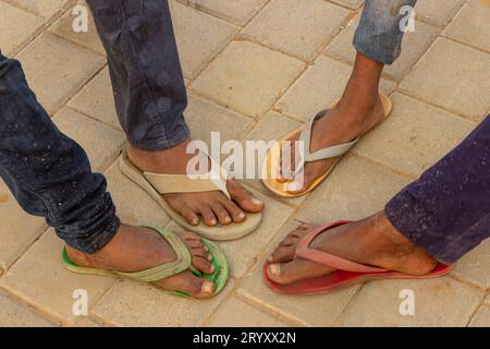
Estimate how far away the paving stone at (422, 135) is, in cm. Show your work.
Opposite edges: (393, 93), (474, 126)
Physical size ≈ 24.4 cm
Apparent size = √((474 − 393)² + (126 − 93)²) = 87 px
Focal length ≈ 750 px
Depth = focal length × physical size / apparent size = 750 × 24.4 / 87 = 210.3 cm
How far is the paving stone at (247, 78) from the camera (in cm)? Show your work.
Opposite edges: (190, 89), (304, 66)
Physical size ≈ 35.1 cm
Apparent size = √((304 − 190)² + (89 − 66)²) = 116 px
Depth = focal length × physical size / apparent size = 750 × 35.1 / 116 = 226.9 cm
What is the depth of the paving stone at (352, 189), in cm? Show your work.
Opposite edges: (296, 217), (409, 180)
Physical size ≈ 31.2 cm
Apparent size = √((409 − 296)² + (217 − 180)²) = 119 px
Depth = focal length × physical size / apparent size = 750 × 31.2 / 119 = 196.6 cm
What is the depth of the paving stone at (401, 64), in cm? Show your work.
Opposite edges: (326, 52), (439, 29)
Physical size ≈ 35.5 cm
Apparent size = √((439 − 326)² + (52 − 29)²) = 115 px
Depth = focal length × physical size / apparent size = 750 × 35.5 / 115 = 231.5 cm
